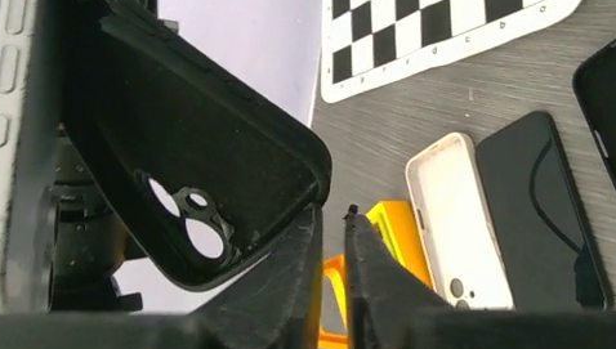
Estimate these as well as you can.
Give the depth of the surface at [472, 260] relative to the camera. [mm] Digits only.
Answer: 433
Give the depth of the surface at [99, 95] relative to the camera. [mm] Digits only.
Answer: 150
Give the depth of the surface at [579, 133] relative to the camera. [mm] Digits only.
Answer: 361
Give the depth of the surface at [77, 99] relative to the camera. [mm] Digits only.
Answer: 152
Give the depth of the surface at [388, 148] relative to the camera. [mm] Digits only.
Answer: 539
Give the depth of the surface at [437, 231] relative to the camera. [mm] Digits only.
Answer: 468
